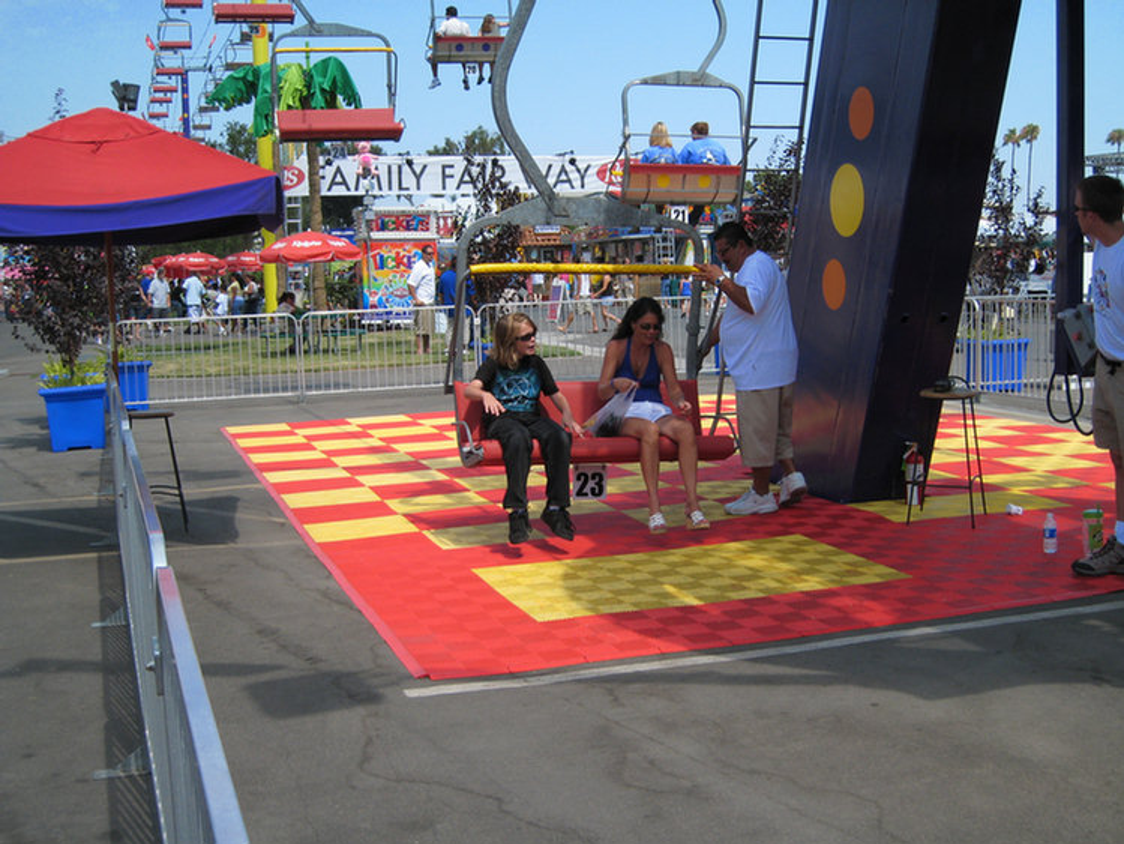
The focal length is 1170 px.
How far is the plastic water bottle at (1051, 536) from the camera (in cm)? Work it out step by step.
Endpoints: (1050, 512), (1050, 554)
True size ≈ 24.6 cm
Size in the image = 554 - 512 = 42 px
Distance from the camera = focal length · true size / size in the image = 1170 · 24.6 / 42 = 685.3 cm
